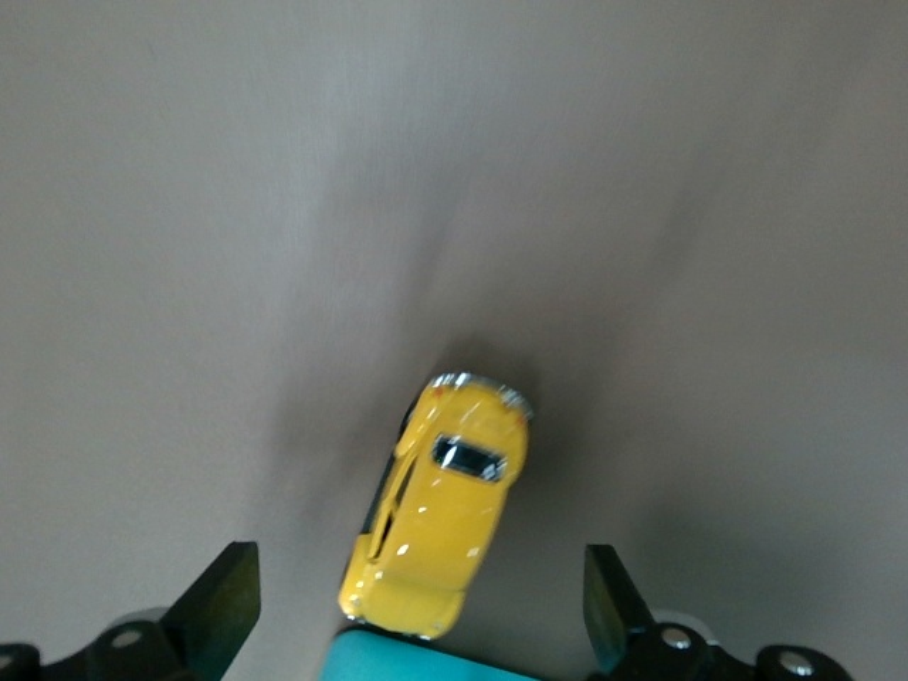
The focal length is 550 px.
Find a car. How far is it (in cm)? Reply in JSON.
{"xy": [458, 454], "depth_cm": 17.8}
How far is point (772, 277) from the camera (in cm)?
21.7
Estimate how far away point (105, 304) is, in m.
0.201
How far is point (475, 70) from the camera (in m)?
0.194
